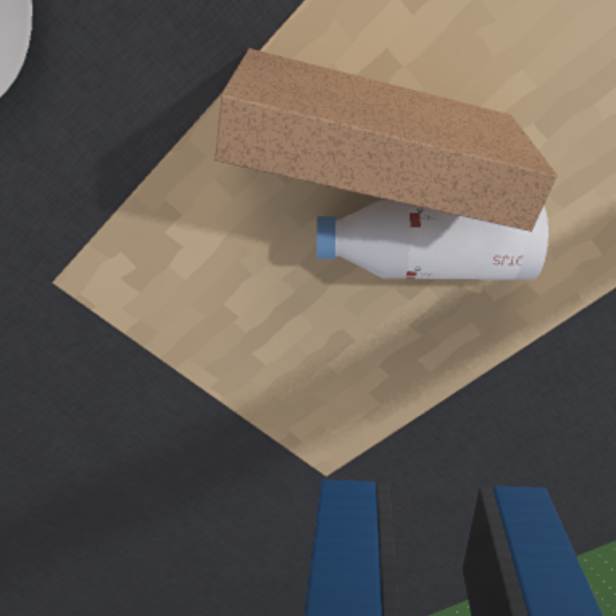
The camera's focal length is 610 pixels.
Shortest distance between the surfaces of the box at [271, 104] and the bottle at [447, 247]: 1.8 centimeters
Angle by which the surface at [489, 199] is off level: 0 degrees
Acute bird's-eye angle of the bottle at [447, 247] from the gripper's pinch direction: 1 degree
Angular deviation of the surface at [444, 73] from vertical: 90 degrees
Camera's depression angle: 57 degrees
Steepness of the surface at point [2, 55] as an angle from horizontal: 22 degrees
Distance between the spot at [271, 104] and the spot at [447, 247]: 15.7 centimeters
